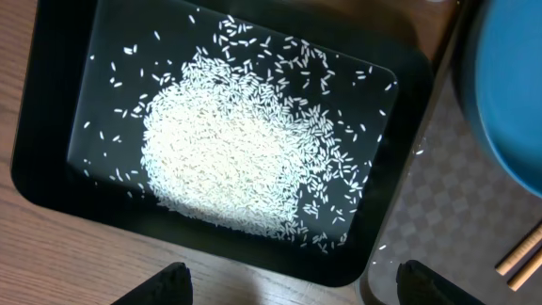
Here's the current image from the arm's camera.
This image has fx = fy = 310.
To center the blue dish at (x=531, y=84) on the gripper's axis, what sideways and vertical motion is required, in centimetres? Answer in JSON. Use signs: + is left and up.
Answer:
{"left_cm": -20, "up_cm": 3}
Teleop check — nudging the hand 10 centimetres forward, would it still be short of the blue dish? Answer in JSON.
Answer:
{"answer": true}
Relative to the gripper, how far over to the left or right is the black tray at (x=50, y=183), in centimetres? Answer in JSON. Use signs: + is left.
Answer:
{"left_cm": 19}
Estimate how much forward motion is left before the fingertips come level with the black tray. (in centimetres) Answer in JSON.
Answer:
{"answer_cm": 14}
